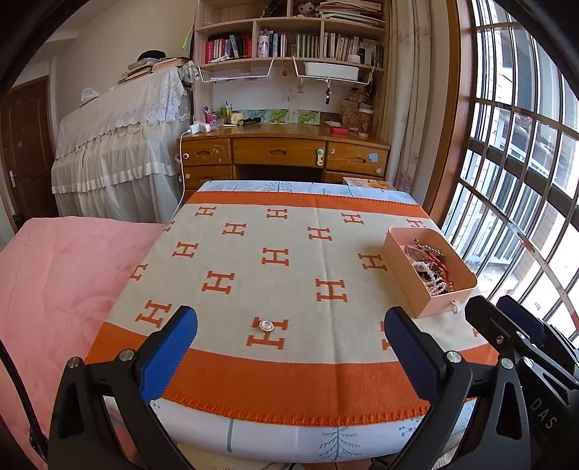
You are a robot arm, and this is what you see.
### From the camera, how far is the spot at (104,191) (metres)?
roughly 1.121m

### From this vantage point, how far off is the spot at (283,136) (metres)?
roughly 1.039m

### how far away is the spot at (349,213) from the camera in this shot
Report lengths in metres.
roughly 0.520m

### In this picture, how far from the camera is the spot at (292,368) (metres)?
roughly 0.231m

